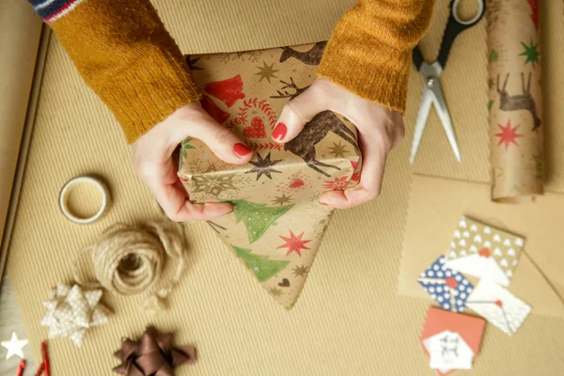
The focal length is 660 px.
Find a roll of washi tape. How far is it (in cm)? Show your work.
Position in the image: (78, 182)
Endpoints: (60, 207), (109, 191)
Size in pixels = sqrt((109 - 60)^2 + (207 - 191)^2) = 52 px
Real size: about 6.3 cm
Distance from the camera = focal length * real size / size in pixels = 660 * 6.3 / 52 = 80.0 cm
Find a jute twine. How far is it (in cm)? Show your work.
Position in the image: (135, 259)
Endpoints: (72, 271), (182, 250)
Size in pixels = sqrt((182 - 72)^2 + (271 - 250)^2) = 112 px
Real size: about 13.4 cm
Distance from the camera = focal length * real size / size in pixels = 660 * 13.4 / 112 = 79.0 cm
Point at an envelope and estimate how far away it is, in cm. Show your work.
Position in the image: (484, 251)
Endpoints: (452, 241), (518, 263)
Size in pixels = sqrt((518 - 452)^2 + (263 - 241)^2) = 70 px
Real size: about 8.7 cm
Distance from the camera = focal length * real size / size in pixels = 660 * 8.7 / 70 = 82.0 cm
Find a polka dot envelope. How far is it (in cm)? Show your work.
Position in the image: (446, 286)
Endpoints: (427, 268), (465, 305)
Size in pixels = sqrt((465 - 427)^2 + (305 - 268)^2) = 53 px
Real size: about 6.7 cm
Distance from the camera = focal length * real size / size in pixels = 660 * 6.7 / 53 = 83.4 cm
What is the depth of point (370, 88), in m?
0.588
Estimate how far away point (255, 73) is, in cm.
62.8
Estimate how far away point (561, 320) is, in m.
0.827
